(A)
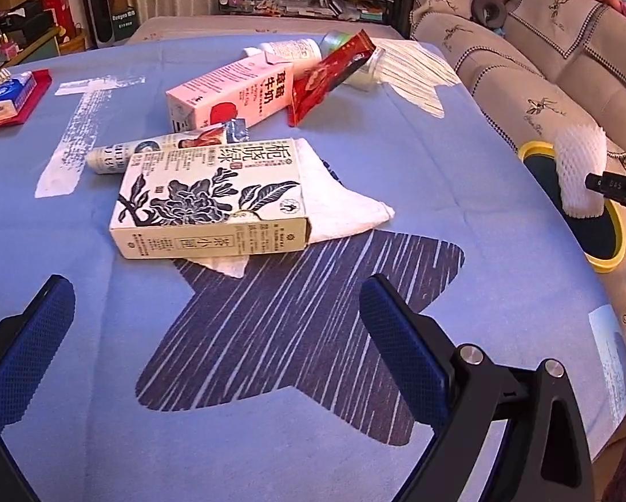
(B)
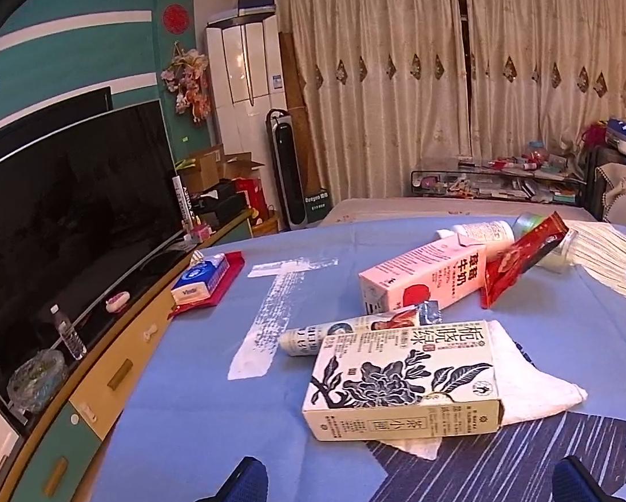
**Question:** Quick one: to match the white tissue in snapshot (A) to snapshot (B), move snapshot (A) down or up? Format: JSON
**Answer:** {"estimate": "down"}

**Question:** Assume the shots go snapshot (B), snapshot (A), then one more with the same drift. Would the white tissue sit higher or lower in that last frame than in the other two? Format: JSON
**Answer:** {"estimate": "higher"}

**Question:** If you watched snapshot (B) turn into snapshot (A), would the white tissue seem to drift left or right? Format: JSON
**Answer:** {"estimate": "left"}

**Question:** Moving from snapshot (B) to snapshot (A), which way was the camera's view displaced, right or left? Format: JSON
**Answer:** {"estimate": "right"}

